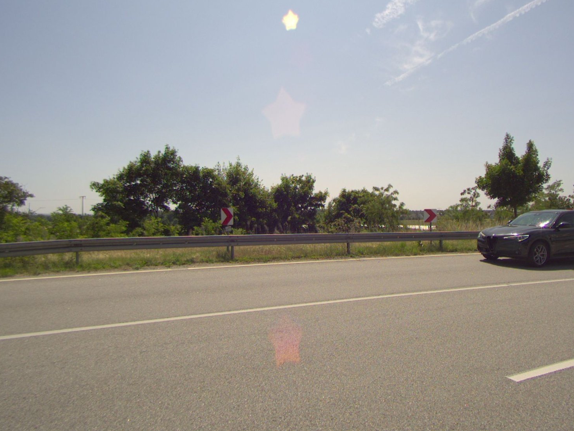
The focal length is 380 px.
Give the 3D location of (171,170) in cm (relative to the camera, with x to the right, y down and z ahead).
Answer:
(-835, -313, 2806)

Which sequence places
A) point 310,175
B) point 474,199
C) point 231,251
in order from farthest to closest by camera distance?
point 474,199
point 310,175
point 231,251

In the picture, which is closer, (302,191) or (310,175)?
(302,191)

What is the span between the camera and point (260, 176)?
31.8m

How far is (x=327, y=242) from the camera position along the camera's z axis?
13063 mm

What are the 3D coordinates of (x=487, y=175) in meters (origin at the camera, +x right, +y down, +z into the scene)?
(14.64, -2.80, 27.56)

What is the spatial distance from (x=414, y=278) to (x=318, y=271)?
2.23m

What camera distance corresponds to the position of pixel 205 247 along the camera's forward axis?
1332 centimetres

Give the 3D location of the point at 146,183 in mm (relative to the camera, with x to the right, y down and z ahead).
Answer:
(-10157, -2233, 28113)

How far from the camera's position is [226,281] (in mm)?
7916

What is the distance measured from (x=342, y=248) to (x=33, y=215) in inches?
696

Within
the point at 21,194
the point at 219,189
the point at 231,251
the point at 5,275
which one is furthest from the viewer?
the point at 219,189

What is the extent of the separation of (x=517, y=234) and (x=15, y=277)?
42.5ft

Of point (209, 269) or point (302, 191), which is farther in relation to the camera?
point (302, 191)

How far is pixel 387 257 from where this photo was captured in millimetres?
11667

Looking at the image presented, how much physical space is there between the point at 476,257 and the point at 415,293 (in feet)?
20.1

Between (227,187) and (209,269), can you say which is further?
(227,187)

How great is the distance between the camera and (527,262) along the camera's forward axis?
36.3 feet

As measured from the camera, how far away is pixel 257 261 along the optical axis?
10651 millimetres

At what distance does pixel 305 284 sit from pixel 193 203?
22063 millimetres

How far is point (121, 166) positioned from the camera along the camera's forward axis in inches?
1092

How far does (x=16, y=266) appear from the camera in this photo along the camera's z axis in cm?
888

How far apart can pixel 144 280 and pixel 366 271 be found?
4.99 m
